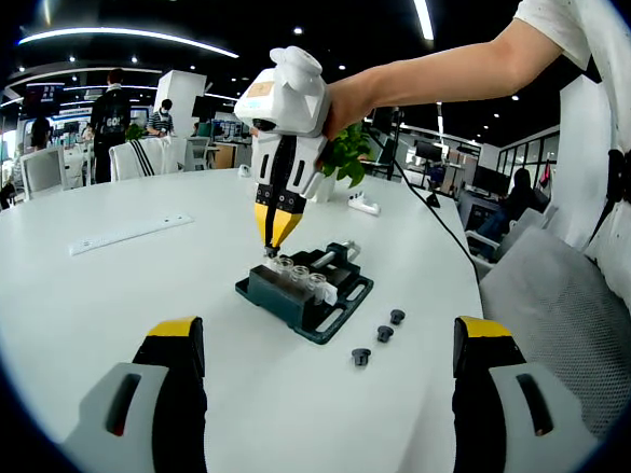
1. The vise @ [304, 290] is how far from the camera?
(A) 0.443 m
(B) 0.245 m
B
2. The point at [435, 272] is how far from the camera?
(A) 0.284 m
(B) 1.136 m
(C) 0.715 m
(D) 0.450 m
D
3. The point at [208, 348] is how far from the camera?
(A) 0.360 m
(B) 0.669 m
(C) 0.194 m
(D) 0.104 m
C
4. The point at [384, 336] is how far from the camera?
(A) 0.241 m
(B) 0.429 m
A
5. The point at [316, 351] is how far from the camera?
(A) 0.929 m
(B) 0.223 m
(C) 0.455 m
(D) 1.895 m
B
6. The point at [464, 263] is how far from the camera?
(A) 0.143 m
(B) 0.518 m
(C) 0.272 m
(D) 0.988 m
B
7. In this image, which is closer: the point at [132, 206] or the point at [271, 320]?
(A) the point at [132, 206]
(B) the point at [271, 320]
B
